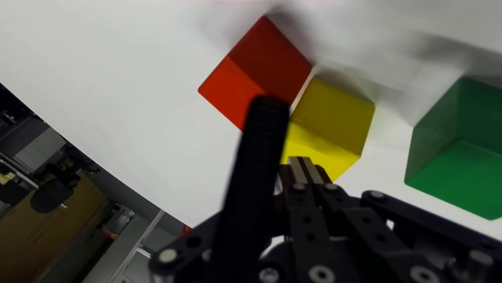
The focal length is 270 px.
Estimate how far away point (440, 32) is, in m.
0.142
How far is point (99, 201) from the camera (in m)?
5.787
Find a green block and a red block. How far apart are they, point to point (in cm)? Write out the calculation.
Green block: pixel (466, 133), depth ≈ 12.7 cm
Red block: pixel (262, 70), depth ≈ 16.7 cm
Difference across the image ≈ 10.2 cm
Depth difference = 16.7 − 12.7 = 4.0 cm
Total distance = √(difference across the image² + depth difference²) = √(10.2² + 4.0²) = 11.0 cm
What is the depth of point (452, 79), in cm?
15.7
